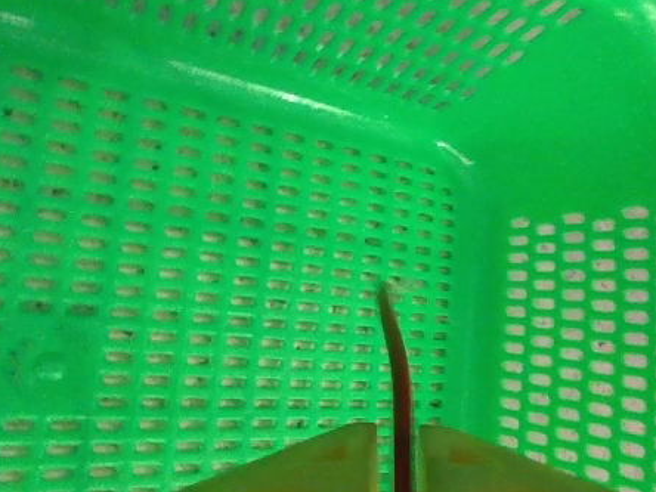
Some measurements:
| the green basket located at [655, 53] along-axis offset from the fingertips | 11.6 centimeters |
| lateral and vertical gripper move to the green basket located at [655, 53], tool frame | right: 7.8 centimeters and up: 4.5 centimeters |
